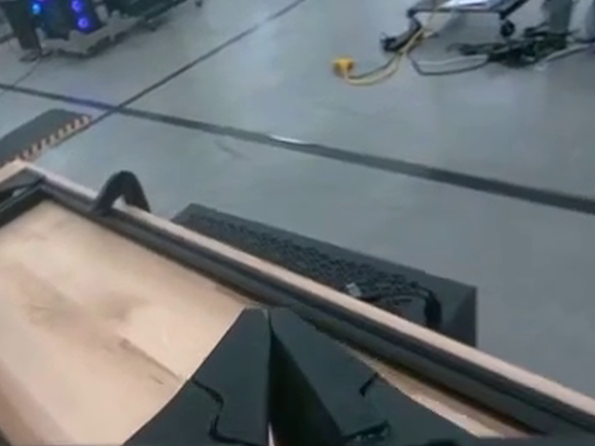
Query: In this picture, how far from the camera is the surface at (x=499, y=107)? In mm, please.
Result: 2448mm
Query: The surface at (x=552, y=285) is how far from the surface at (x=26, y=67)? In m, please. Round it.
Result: 4.22m
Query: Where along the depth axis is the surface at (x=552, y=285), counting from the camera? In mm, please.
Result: 1604mm
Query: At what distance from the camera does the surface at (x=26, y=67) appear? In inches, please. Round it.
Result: 169in
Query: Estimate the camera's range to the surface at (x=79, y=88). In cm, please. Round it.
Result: 366cm
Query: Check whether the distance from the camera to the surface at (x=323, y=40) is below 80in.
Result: No
